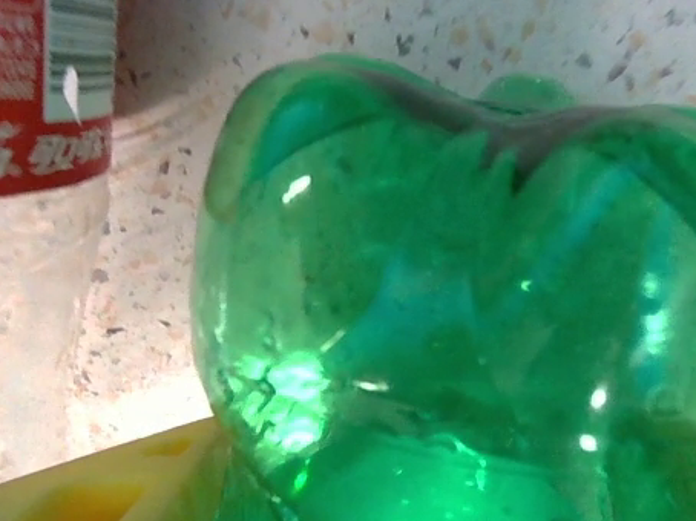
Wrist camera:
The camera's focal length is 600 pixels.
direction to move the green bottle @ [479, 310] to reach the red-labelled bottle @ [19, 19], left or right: left
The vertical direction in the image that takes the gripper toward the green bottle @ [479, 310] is up.
